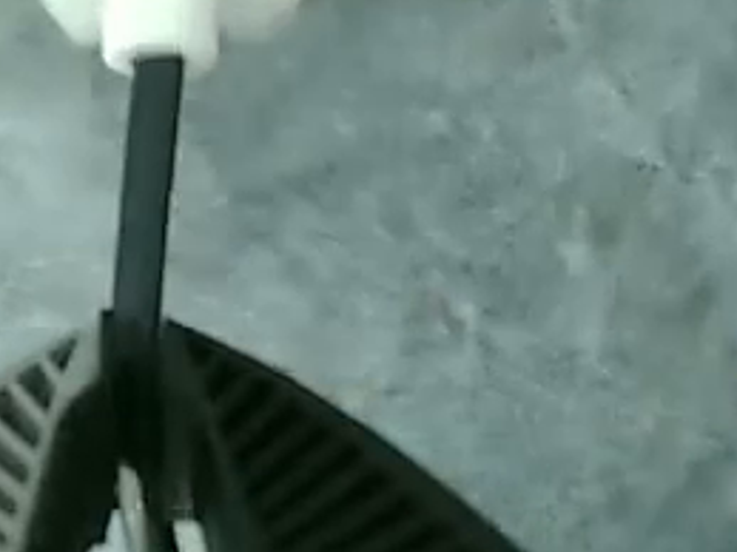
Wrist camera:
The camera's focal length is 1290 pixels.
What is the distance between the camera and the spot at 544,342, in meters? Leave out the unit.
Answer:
0.174
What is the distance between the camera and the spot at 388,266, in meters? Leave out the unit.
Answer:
0.168
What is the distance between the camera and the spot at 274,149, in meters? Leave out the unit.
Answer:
0.161
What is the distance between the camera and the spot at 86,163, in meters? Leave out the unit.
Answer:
0.162
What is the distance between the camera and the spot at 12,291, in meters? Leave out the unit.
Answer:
0.170
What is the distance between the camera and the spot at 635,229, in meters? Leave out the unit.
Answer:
0.168
